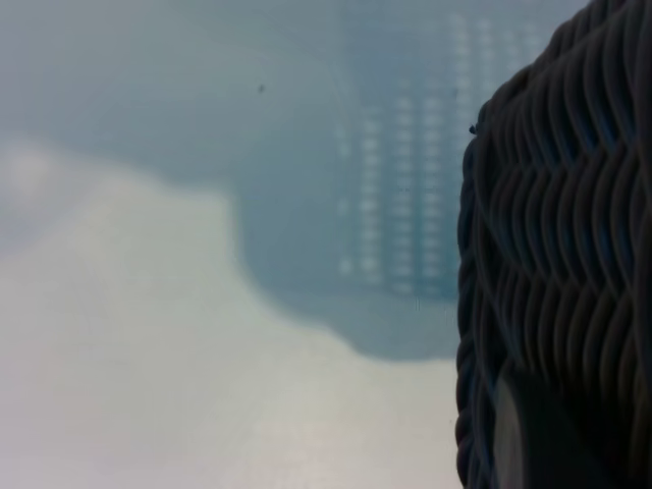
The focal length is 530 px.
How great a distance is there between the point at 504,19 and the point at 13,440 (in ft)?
0.79

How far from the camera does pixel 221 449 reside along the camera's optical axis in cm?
20.4

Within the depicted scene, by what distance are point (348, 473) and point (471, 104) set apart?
0.16 metres

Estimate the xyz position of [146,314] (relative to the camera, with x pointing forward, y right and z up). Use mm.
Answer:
(192, -68, -30)

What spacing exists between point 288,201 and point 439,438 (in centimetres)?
11.9

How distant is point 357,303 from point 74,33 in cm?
13.7

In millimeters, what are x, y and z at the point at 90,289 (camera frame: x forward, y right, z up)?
(187, -85, -21)

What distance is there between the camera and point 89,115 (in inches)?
7.06

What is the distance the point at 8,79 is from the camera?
17.3 centimetres

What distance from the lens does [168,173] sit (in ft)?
0.61

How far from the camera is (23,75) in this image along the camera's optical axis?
0.17 meters

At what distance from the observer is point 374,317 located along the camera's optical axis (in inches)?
8.28

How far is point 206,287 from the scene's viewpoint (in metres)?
0.20

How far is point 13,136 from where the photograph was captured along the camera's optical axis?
0.17 m
